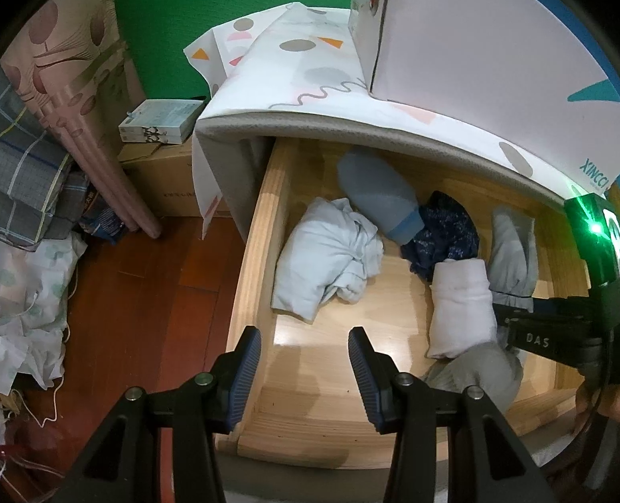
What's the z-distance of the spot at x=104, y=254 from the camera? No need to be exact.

Close to 22 inches.

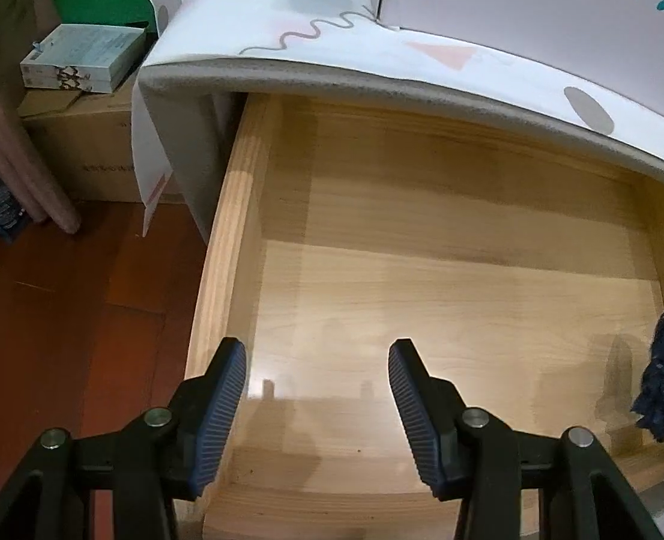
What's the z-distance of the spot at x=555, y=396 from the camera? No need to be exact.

Close to 9 inches.

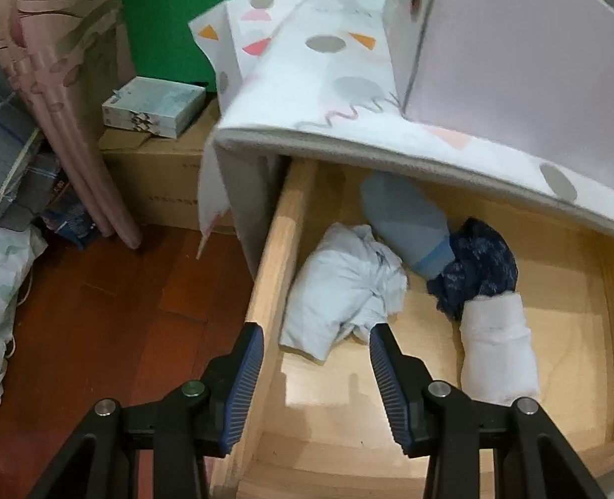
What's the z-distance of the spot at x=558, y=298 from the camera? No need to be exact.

Close to 10 inches.

